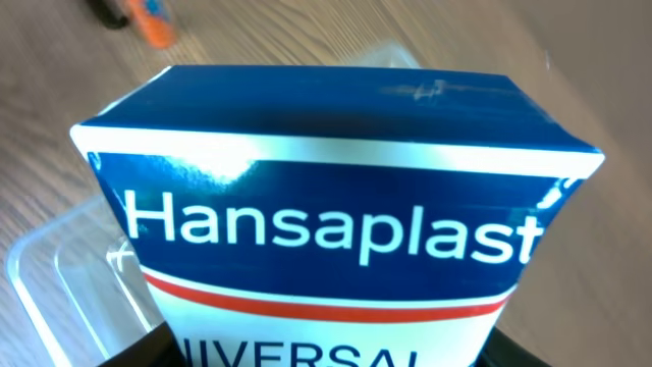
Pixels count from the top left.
1. Estimate how far from the lens the surface at (379,60) is. Roughly is fine. Use a full sentence.
The camera is separated from the surface at (379,60) by 38 cm.
2. Length of the straight line joining the surface at (574,206) and the surface at (567,118)? Roughly is fine. Use a full sentence.
Going straight from the surface at (574,206) to the surface at (567,118) covers 11 cm.
3. Can you tell how far the surface at (101,88) is from the camera? Roughly is fine. Use a full sentence.
From the look of it, the surface at (101,88) is 32 cm from the camera.
